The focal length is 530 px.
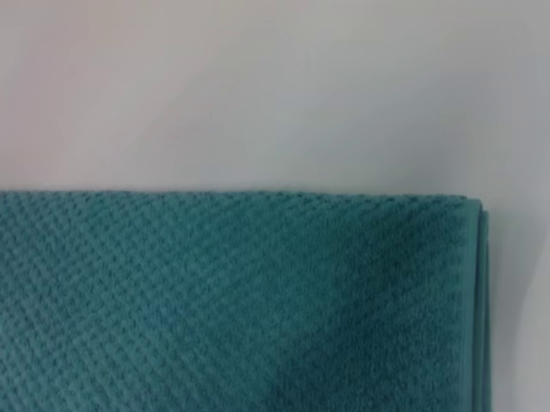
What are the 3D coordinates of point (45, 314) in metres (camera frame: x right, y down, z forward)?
(-0.118, 0.062, 0.296)

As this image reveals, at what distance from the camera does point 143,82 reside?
32.1cm

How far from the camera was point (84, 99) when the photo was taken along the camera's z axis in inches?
12.80

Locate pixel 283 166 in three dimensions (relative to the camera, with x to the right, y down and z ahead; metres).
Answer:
(0.012, -0.020, 0.296)

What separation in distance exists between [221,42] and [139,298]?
15.6 centimetres

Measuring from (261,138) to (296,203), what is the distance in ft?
0.15

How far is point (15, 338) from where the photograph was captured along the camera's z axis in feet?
0.97

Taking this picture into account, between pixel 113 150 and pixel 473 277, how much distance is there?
209 mm

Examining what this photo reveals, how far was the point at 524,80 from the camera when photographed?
0.29m

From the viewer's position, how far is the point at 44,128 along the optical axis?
0.33 m

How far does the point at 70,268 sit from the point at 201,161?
0.307 ft

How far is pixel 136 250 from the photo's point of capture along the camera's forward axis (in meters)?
0.29

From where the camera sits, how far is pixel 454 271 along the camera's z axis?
0.27 meters

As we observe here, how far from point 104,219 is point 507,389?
0.23m

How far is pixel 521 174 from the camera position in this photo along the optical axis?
0.28 m

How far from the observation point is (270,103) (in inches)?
12.03

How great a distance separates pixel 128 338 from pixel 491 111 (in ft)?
0.75

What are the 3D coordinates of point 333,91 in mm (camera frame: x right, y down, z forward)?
(41, -62, 301)
